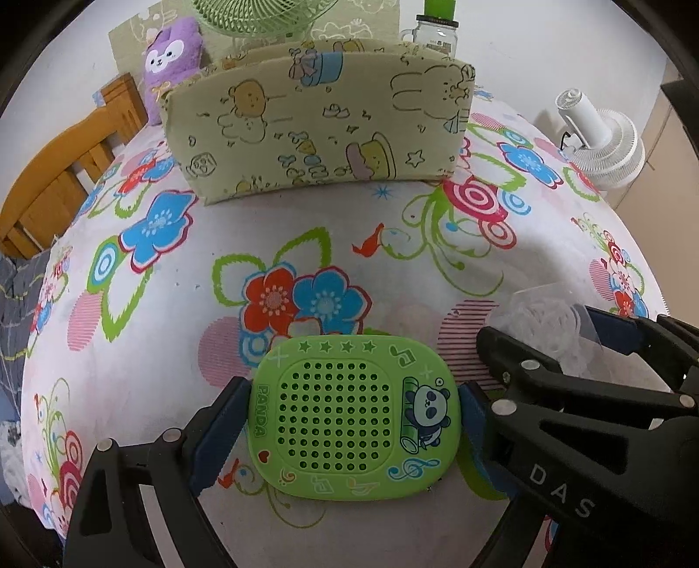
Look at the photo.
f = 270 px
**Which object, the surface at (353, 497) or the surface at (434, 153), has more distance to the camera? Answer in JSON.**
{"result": "surface at (434, 153)"}

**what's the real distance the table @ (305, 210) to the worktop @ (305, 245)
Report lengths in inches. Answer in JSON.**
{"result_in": 1.2}

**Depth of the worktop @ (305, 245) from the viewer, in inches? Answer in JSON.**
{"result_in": 6.1}

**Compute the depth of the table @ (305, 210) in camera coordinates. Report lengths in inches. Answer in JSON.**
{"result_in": 6.7}

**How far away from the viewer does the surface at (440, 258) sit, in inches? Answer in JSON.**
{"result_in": 6.0}

